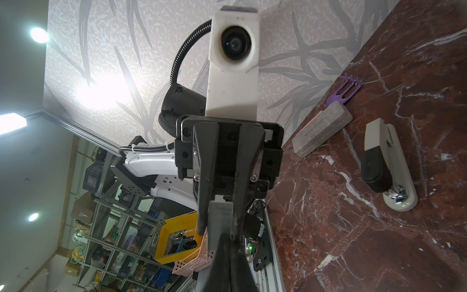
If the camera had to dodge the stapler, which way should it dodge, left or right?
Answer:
Left.
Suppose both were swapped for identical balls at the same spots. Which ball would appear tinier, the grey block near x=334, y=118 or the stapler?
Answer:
The grey block.
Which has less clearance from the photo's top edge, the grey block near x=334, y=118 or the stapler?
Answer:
The grey block.
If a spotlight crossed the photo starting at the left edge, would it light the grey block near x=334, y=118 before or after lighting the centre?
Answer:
After.
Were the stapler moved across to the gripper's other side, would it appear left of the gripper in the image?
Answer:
Yes.
